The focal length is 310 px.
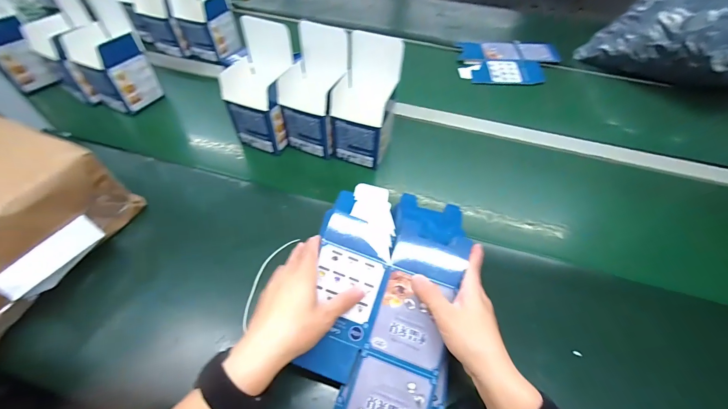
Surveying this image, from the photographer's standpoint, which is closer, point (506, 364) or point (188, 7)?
point (506, 364)

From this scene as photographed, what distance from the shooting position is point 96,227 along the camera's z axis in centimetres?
38.5

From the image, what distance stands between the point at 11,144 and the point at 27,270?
163 millimetres

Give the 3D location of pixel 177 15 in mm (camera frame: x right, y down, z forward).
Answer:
(-373, -380, 626)

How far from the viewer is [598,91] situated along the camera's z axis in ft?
2.426

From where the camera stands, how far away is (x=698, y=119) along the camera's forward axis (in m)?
0.684

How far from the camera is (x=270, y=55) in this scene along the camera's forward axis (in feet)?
1.594

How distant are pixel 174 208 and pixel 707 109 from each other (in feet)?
3.441

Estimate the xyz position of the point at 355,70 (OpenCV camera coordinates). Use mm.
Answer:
(-14, -211, 490)

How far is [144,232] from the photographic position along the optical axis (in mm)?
443

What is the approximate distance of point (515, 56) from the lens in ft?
2.345

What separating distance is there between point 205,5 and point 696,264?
3.857 feet

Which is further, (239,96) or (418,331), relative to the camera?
(239,96)

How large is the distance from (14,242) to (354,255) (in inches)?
14.05

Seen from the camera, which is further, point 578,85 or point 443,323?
point 578,85

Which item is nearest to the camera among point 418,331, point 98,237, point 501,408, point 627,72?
point 501,408

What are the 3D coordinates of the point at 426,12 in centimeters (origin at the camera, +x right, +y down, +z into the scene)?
(16.4, -50.8, 82.4)

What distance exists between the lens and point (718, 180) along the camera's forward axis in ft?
1.817

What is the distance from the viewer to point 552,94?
0.717 meters

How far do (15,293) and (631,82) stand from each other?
1.100 meters

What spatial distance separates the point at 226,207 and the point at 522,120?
671mm

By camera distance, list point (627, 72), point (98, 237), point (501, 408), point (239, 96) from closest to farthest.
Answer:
1. point (501, 408)
2. point (98, 237)
3. point (239, 96)
4. point (627, 72)

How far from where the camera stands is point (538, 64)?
0.701 metres
